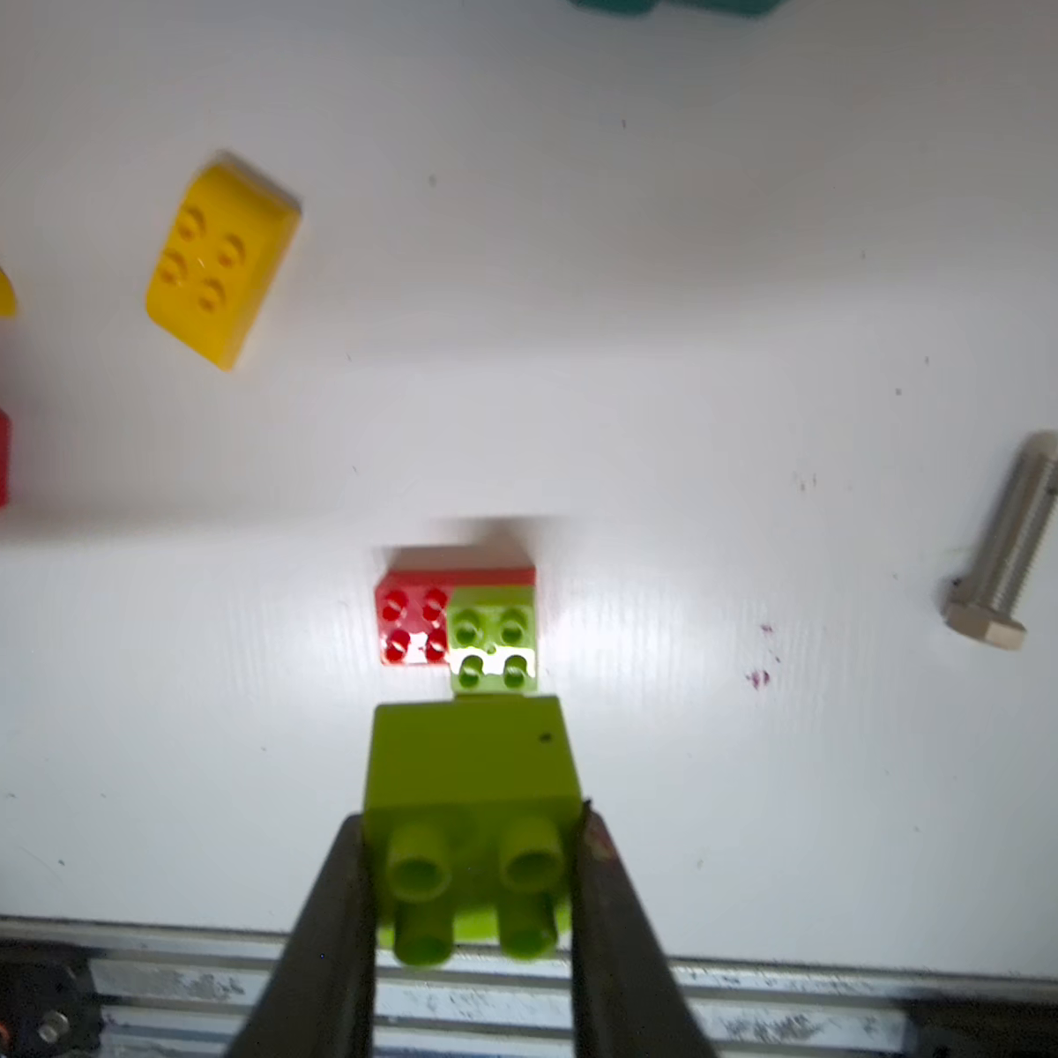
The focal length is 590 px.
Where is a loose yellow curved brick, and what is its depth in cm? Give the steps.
Position in the image: (220, 261)
Edge pixels: (180, 340), (259, 173)
Apparent span = √((259 − 180)² + (340 − 173)²) = 185 px
Actual span ≈ 6.6 cm
Distance from the camera = focal length × actual span ÷ apparent span = 590 × 6.6 ÷ 185 = 21.0 cm
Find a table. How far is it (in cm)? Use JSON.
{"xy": [802, 276], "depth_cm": 21.1}
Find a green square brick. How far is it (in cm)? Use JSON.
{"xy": [472, 761], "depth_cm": 8.9}
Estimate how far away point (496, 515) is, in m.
0.240
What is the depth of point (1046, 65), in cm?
19.1
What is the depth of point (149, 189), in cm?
22.8
